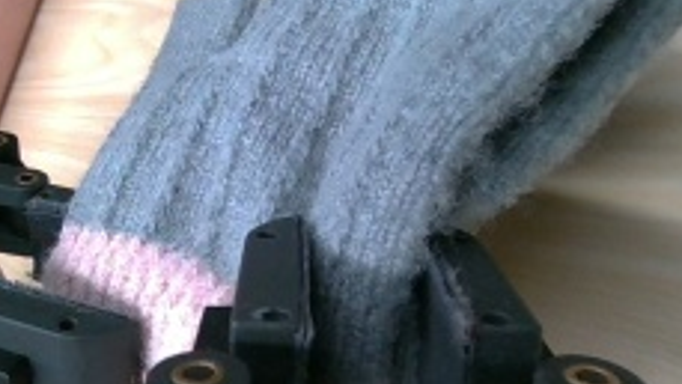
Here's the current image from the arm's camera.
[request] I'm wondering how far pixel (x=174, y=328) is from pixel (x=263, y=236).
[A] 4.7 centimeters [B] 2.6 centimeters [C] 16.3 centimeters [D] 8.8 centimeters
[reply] B
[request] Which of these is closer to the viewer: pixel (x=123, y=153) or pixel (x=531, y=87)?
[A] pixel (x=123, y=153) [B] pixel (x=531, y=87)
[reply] B
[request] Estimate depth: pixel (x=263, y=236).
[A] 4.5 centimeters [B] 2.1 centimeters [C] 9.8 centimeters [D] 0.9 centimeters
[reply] C
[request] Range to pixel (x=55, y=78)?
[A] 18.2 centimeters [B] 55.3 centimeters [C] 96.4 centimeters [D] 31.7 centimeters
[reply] D
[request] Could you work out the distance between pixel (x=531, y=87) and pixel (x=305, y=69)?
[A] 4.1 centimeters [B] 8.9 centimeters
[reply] A
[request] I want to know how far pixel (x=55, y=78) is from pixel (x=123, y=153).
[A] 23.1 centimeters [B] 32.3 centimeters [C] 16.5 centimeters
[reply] A
